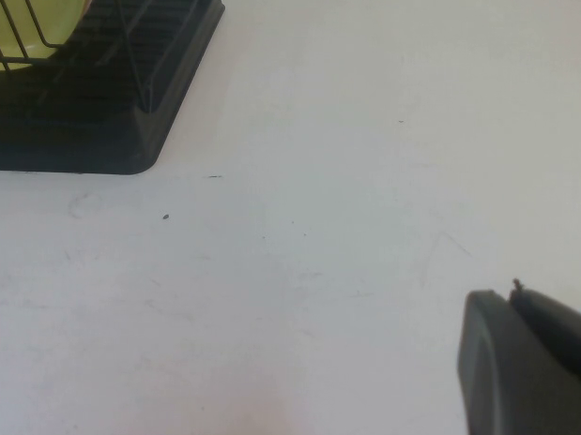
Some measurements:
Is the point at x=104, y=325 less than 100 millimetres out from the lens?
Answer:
no
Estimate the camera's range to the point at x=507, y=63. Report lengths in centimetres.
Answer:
approximately 48.2 centimetres
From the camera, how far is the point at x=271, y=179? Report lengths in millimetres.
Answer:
approximately 370 millimetres
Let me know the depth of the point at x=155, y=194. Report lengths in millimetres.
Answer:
approximately 362 millimetres
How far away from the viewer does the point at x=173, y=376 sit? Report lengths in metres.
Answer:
approximately 0.257 metres
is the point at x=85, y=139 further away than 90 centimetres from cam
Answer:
no
